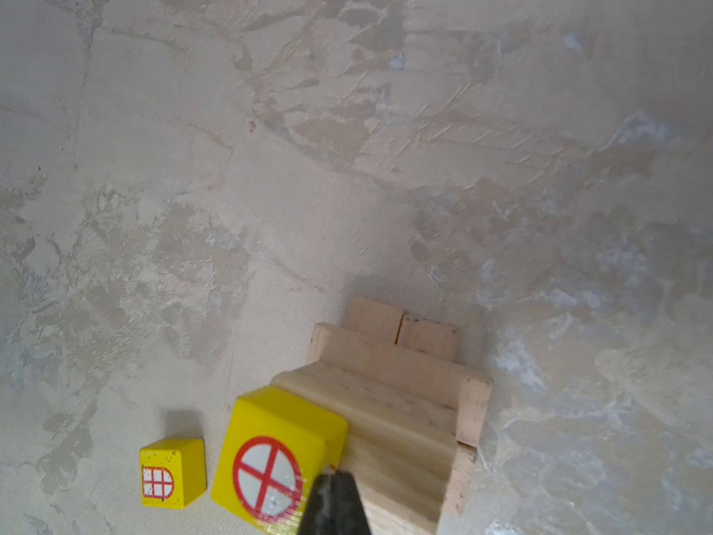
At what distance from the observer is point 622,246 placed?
6.37 inches

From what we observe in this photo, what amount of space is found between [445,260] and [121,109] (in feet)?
0.753

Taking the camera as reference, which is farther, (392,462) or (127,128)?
(127,128)

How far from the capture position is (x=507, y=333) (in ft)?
0.558

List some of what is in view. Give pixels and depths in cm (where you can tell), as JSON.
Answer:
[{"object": "red crossed circle", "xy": [275, 465], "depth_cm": 9.6}, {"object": "wood block tower", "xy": [401, 414]}]

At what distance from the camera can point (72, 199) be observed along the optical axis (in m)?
0.253

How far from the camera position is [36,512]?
0.239 m

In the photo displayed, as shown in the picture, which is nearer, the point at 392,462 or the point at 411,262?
the point at 392,462

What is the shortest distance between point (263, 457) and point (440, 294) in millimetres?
110

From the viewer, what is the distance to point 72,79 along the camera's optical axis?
10.33 inches

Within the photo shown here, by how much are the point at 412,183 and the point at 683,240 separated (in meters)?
0.109

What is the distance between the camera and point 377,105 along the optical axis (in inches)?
7.74

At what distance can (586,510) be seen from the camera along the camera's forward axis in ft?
0.511

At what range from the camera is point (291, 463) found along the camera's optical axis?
0.095 metres

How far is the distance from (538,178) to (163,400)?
0.229 metres

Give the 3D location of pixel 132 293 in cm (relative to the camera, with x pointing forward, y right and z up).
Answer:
(23.1, -14.3, -1.6)

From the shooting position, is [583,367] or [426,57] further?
[426,57]

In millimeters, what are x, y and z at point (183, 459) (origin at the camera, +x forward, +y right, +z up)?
(191, -92, -95)
